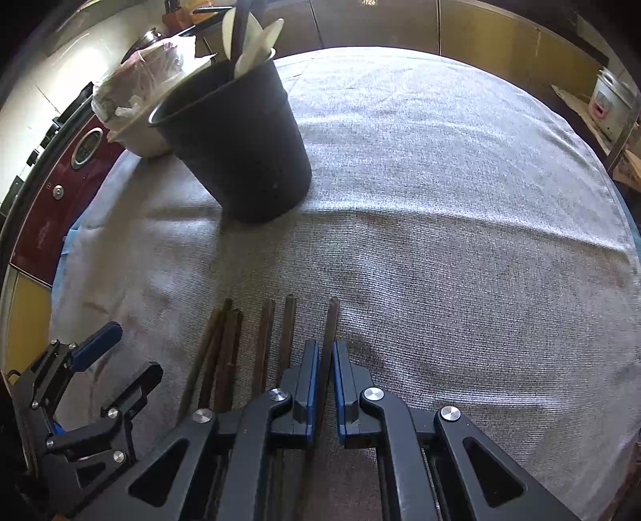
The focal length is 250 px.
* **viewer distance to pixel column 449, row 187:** 149 millimeters
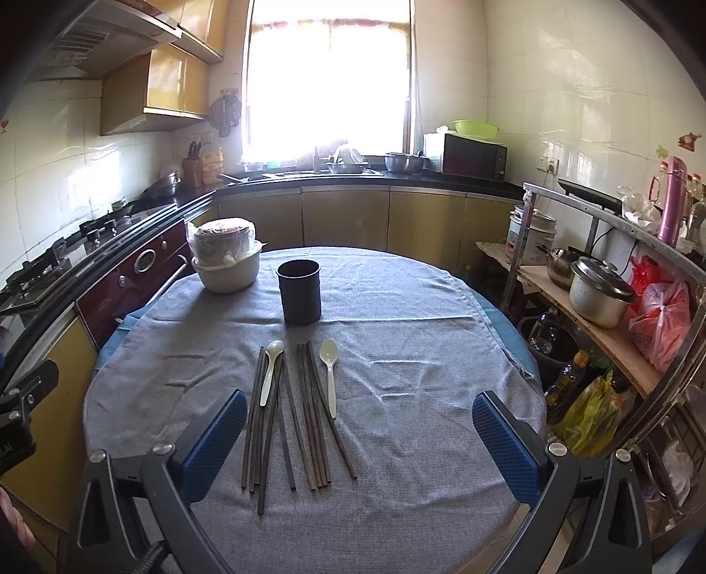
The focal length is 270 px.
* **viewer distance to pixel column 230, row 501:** 225 millimeters
